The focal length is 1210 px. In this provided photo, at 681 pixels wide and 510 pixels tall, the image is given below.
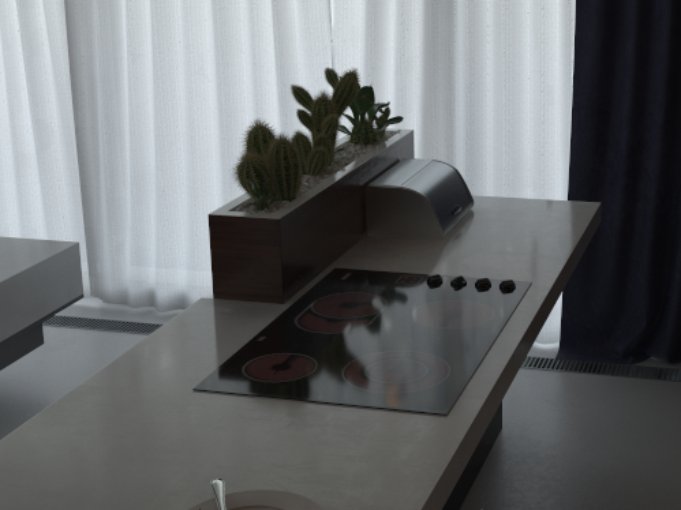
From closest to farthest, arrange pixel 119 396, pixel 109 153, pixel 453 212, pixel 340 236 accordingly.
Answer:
1. pixel 119 396
2. pixel 340 236
3. pixel 453 212
4. pixel 109 153

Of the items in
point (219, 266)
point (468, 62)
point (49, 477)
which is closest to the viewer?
point (49, 477)

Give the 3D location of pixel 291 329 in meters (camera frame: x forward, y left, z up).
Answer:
(2.66, 0.10, -0.16)

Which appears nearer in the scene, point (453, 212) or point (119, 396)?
point (119, 396)

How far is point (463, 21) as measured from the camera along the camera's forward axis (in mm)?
4263

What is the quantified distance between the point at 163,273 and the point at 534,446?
1879 millimetres

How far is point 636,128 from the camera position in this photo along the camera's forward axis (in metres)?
4.10

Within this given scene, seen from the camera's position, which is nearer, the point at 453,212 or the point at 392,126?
the point at 453,212

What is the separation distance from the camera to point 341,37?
4444mm

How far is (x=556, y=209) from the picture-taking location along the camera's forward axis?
11.5ft

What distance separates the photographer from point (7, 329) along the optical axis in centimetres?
397

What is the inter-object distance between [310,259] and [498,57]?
5.21 ft

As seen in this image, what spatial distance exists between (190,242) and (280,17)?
1.01 meters

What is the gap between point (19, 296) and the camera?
4.01 metres

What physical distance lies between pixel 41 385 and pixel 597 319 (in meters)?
1.99

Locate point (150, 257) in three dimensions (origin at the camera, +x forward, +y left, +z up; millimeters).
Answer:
(5044, 764, -3)

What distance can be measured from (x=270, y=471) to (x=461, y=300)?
2.85 feet

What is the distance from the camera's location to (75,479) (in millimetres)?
2057

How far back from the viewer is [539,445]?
3.75 metres

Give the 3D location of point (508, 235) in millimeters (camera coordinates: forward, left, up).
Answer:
(3275, -458, 53)

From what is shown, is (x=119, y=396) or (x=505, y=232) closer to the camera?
(x=119, y=396)

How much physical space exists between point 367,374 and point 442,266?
701 millimetres

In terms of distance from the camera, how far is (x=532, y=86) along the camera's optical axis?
427 cm
